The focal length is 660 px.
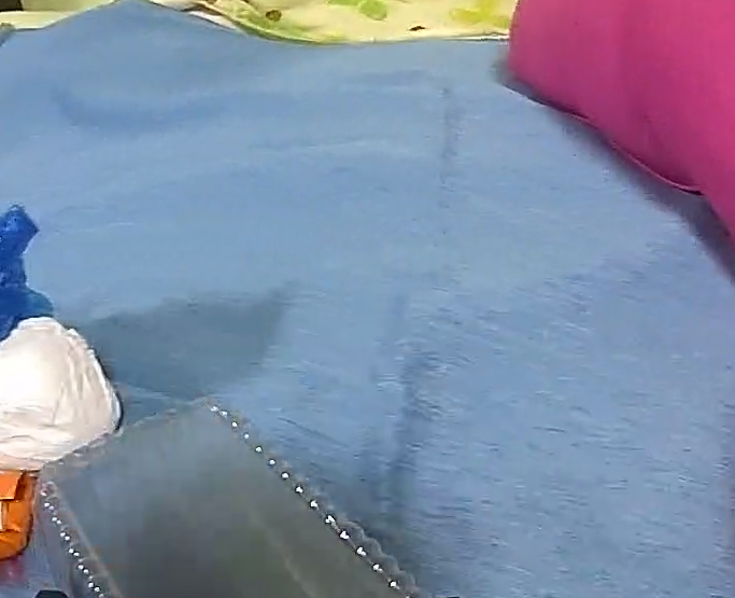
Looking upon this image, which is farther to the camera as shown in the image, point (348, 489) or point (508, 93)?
point (508, 93)

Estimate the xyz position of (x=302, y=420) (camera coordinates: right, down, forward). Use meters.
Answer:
(-0.022, 0.041, 0.221)

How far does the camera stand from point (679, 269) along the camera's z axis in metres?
0.269

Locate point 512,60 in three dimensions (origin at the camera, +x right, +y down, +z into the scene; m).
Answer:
(0.115, -0.183, 0.477)

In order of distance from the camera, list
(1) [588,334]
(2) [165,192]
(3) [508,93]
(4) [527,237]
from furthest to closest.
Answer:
(3) [508,93] > (2) [165,192] > (4) [527,237] > (1) [588,334]

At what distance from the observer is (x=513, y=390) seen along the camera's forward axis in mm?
223

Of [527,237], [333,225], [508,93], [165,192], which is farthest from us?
[508,93]

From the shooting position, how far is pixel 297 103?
1.568 ft

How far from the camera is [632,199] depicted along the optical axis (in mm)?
314

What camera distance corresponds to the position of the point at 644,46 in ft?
0.960

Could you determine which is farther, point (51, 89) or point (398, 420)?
point (51, 89)

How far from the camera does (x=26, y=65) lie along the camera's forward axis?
0.578m

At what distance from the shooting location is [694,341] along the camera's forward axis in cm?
23.9

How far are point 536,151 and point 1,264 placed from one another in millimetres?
281

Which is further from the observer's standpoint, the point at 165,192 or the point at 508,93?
the point at 508,93

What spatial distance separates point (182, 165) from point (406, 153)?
15.0 centimetres

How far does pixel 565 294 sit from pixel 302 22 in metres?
0.586

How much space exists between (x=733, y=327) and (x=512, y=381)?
0.349 ft

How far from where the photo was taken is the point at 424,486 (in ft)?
0.639

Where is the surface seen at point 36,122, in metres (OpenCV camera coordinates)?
(-0.295, -0.176, 0.546)

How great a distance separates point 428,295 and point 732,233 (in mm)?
145

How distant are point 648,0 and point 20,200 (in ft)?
1.405

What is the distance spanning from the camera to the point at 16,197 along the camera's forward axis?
17.55 inches
